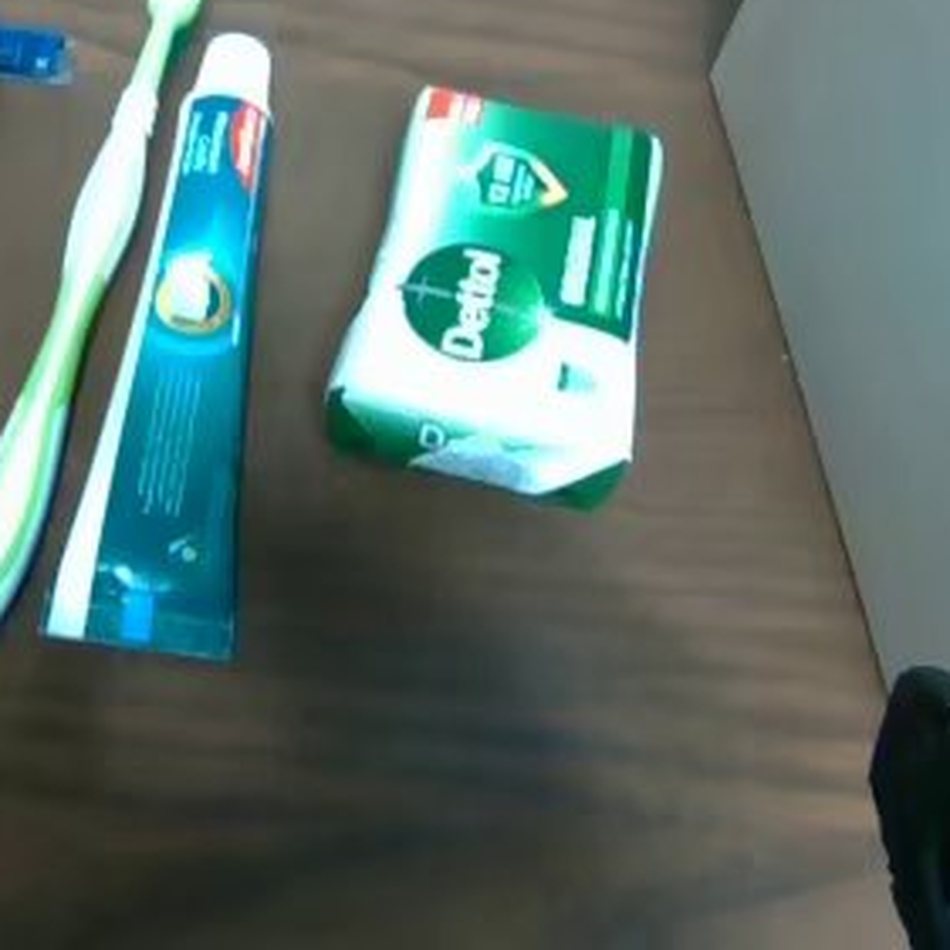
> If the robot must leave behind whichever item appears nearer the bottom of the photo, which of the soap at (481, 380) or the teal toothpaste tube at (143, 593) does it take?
the soap
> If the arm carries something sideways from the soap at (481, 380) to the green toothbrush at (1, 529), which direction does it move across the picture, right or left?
left
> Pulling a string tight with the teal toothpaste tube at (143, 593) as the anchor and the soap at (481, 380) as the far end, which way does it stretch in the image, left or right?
right
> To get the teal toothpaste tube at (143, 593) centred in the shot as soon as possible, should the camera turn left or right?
left
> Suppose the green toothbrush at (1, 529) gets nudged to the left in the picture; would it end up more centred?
no
